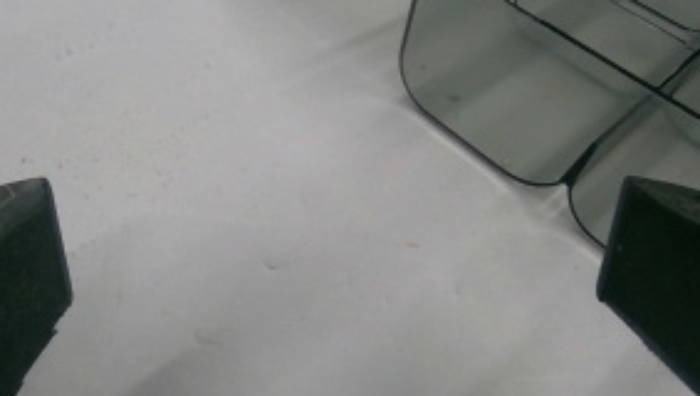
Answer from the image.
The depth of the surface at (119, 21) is 17 centimetres.
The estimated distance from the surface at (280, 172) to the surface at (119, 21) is 8 centimetres.
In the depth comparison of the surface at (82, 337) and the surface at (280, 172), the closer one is the surface at (82, 337).
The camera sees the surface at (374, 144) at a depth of 16 centimetres.
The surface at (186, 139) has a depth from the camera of 15 centimetres.
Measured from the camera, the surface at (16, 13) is 17 centimetres away.
